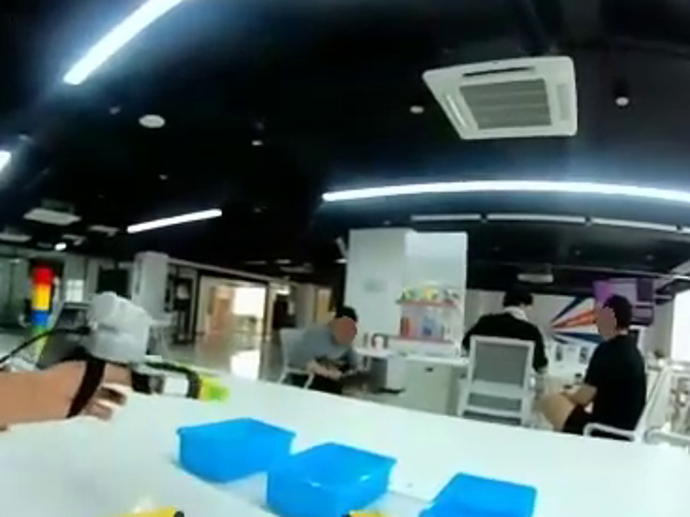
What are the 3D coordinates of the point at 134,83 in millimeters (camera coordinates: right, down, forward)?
(-1510, -1435, 2554)

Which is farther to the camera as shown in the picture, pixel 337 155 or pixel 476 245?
pixel 476 245

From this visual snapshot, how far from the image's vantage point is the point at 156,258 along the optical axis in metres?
4.615

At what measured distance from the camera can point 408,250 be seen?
4590mm

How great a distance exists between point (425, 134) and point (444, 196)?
5.242 feet

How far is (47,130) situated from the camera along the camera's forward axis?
9.658ft

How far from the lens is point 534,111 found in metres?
2.361

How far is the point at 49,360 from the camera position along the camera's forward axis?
0.822 meters

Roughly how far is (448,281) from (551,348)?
1860mm

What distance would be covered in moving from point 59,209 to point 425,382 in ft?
16.810

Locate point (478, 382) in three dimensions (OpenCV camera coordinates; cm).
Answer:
(93.8, 79.4, 251.4)

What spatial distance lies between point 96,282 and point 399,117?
435.9 centimetres

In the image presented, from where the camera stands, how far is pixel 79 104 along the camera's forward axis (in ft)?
8.773

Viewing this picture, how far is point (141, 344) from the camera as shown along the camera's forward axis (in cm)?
40.6

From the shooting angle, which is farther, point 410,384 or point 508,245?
point 508,245

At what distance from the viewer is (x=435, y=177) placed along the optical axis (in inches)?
159.29

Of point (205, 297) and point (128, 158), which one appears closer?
point (128, 158)

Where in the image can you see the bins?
[331,480]
